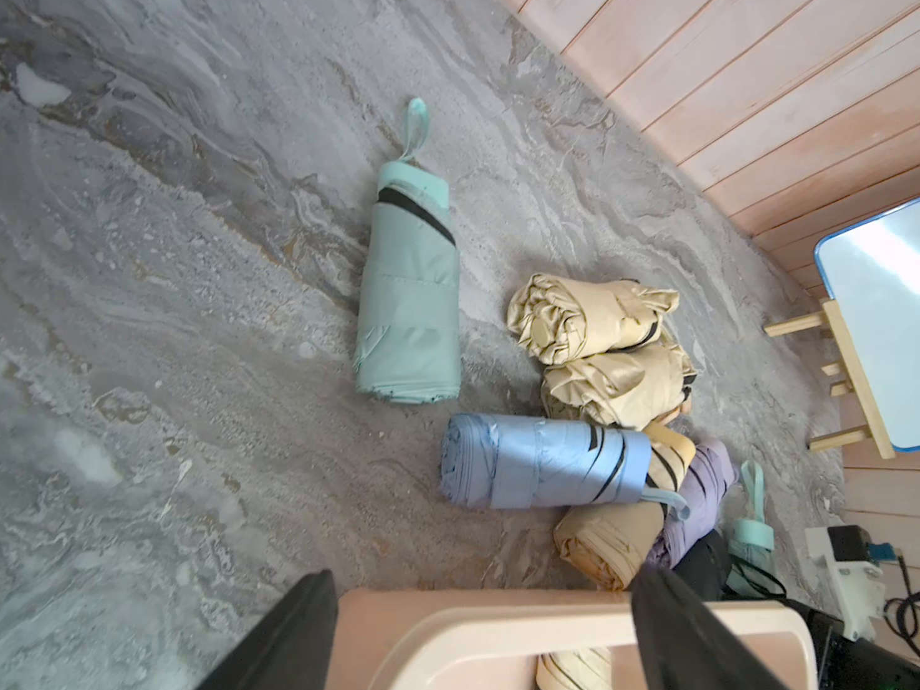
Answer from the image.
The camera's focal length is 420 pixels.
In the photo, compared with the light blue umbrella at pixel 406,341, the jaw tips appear lower.
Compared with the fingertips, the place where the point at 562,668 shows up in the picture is lower.
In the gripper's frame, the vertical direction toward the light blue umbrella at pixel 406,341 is down.
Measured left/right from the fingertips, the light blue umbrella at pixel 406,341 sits 48 millimeters to the left.
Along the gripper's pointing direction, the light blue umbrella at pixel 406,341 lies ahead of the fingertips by 171 millimeters.
